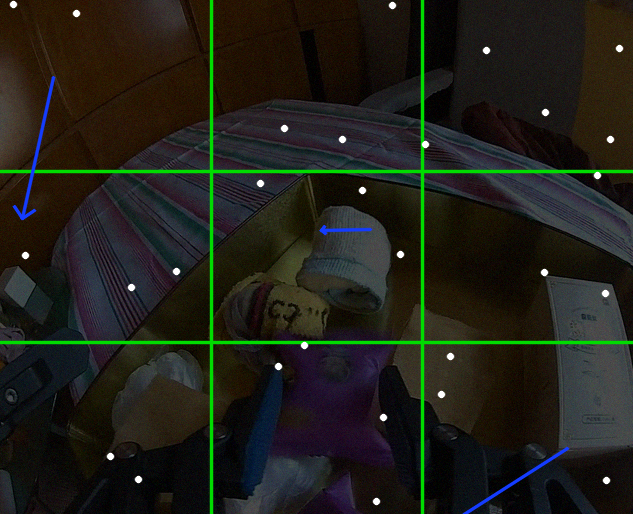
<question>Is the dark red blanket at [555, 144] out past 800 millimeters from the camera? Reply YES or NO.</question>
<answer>NO</answer>
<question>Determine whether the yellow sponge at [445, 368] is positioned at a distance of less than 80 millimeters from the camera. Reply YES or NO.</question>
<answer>NO</answer>
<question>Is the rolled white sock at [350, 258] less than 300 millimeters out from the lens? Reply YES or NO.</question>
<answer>YES</answer>
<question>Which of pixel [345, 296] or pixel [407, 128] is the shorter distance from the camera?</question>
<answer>Going with pixel [345, 296].</answer>
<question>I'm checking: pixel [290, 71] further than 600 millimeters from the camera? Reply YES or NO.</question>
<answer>YES</answer>
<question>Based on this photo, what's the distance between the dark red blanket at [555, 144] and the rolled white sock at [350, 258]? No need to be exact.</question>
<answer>Estimated: 443 millimeters.</answer>
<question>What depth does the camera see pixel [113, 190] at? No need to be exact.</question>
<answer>Depth: 499 millimeters.</answer>
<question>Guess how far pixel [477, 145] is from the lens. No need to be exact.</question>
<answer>About 348 millimeters.</answer>
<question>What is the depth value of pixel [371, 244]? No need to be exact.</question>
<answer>Close to 192 millimeters.</answer>
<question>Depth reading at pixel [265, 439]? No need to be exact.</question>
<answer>Around 78 millimeters.</answer>
